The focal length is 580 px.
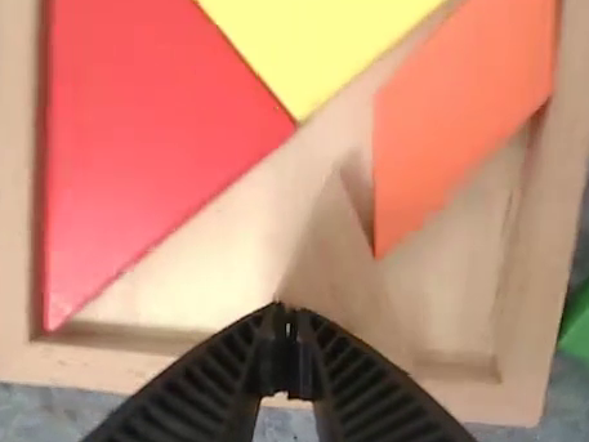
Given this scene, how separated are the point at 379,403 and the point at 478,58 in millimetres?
69

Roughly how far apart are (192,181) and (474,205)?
2.40 inches

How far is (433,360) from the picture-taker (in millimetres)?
131

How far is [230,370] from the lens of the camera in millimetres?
104

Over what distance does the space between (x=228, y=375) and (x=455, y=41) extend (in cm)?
7.7

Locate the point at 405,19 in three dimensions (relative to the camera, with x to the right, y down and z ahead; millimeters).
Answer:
(22, -40, 114)

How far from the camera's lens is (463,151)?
4.59 inches

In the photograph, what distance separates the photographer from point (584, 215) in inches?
4.93

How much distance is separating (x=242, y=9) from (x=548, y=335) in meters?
0.092

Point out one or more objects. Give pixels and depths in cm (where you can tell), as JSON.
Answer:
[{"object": "red triangle", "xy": [138, 129], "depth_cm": 11.9}, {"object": "tray floor", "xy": [294, 231]}, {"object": "square wooden tray", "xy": [10, 152], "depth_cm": 12.3}]

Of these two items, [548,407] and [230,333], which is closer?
[230,333]

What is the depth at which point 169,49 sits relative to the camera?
0.117m

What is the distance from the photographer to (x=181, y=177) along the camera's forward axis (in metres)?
0.120

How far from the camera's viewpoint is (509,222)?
0.409 feet

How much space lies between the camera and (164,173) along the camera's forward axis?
12.0 cm

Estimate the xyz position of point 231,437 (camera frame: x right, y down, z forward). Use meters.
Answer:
(-0.010, 0.034, 0.092)
